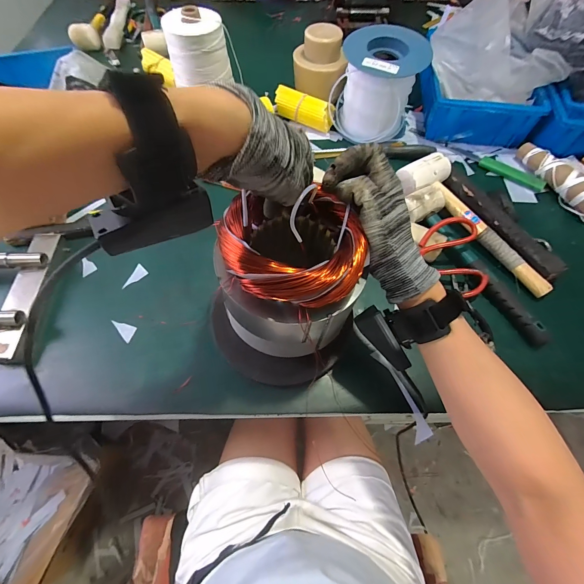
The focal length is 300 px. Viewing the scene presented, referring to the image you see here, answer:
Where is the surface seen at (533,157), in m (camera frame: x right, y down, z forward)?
(0.448, -0.249, 0.564)

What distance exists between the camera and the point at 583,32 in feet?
1.627

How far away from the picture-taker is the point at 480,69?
0.534 meters

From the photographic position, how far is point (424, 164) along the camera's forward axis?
1.704 feet

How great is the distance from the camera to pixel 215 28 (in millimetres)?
517

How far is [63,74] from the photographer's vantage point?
0.563m

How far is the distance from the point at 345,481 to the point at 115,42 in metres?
1.076

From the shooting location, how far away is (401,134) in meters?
0.632

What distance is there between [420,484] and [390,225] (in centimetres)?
102.5

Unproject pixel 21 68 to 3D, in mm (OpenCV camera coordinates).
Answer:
(-555, -458, 624)

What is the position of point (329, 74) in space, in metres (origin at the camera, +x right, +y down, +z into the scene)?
(0.073, -0.425, 0.594)

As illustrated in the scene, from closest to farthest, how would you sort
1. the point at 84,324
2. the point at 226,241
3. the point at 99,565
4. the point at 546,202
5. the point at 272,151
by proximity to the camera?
the point at 272,151, the point at 226,241, the point at 84,324, the point at 546,202, the point at 99,565

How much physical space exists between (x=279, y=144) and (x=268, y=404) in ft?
1.021

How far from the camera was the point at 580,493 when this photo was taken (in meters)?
0.237

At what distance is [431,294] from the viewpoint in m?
0.281

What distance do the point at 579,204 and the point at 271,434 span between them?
0.675 meters

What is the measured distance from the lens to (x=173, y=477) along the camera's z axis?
0.920m

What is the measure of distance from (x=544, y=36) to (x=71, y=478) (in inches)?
48.82

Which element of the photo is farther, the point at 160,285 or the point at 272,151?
the point at 160,285

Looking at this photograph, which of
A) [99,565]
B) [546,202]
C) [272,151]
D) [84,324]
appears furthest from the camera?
[99,565]

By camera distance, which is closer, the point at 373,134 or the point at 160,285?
the point at 160,285

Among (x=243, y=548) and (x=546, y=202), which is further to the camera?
(x=546, y=202)

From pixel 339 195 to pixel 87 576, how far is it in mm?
1179
